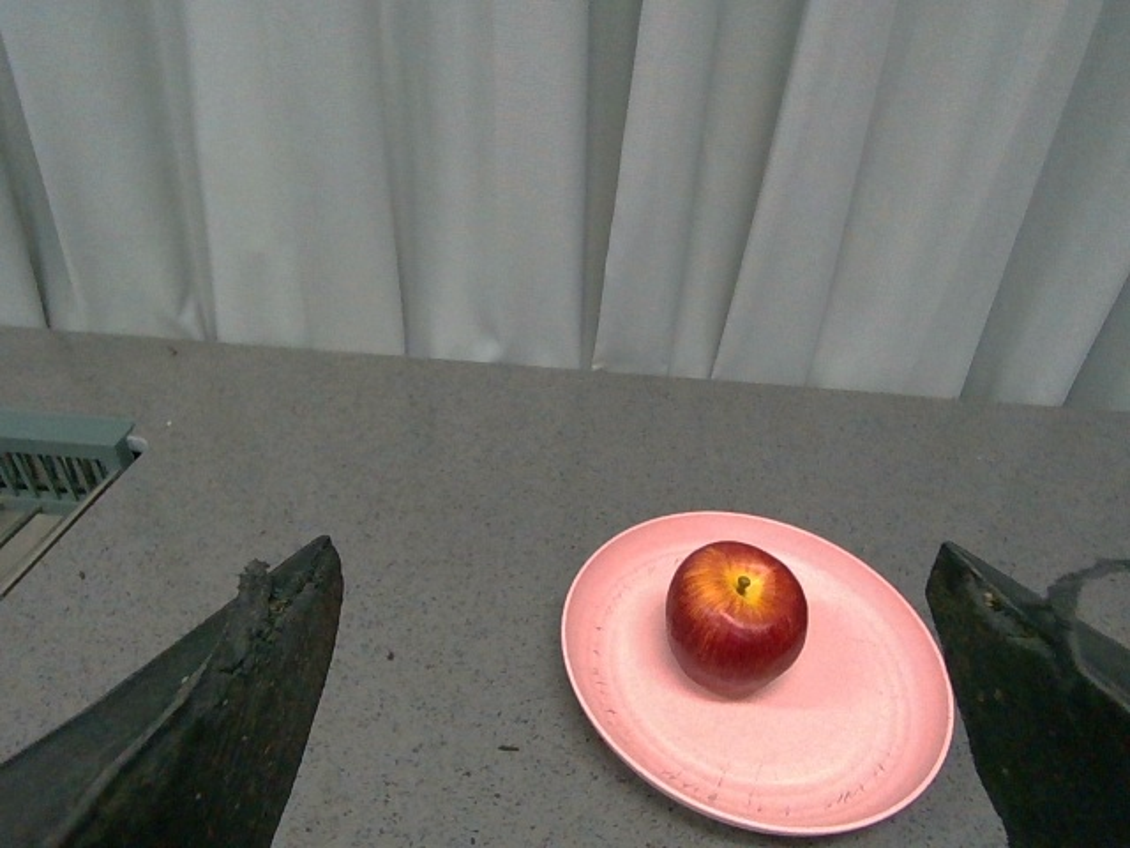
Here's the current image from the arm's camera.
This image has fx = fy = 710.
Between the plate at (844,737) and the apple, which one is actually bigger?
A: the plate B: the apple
A
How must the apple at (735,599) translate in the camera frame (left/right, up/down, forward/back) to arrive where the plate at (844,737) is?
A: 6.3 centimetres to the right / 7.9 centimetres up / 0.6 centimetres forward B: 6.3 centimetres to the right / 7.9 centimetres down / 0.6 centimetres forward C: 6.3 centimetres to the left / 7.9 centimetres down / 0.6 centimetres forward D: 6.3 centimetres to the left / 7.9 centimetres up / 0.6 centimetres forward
B
